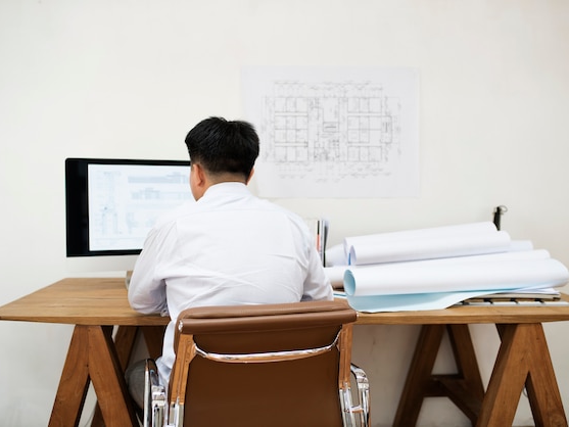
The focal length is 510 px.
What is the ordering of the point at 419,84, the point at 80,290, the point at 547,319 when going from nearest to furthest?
the point at 547,319 < the point at 80,290 < the point at 419,84

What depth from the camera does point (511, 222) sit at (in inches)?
92.8

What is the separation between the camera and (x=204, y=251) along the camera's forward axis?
127 cm

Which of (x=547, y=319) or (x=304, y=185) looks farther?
(x=304, y=185)

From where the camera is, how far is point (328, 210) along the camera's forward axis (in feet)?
7.54

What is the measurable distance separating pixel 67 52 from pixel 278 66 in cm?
91

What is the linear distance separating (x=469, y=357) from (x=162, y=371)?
1.47 meters

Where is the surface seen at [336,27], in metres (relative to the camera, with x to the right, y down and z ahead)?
(0.23, -0.82, 2.27)

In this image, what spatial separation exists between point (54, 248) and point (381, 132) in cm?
153

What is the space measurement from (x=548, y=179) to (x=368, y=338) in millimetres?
1105

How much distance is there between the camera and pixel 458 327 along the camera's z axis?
2.27 meters

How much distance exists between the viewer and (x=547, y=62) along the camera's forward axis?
2335 mm

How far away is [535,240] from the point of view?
2.38 meters

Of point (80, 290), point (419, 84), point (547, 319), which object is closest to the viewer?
point (547, 319)

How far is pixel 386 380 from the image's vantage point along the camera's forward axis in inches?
94.1

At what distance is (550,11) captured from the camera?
232 centimetres

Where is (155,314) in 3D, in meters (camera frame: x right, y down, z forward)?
(-0.40, 0.31, 1.60)

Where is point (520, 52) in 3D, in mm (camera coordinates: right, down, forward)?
(1068, -728, 2323)

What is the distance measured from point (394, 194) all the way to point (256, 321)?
1.42 m

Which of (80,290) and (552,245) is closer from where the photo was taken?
(80,290)

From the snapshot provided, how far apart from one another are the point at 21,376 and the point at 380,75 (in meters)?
2.08

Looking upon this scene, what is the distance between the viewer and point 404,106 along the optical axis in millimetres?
2299

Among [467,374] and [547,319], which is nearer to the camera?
[547,319]
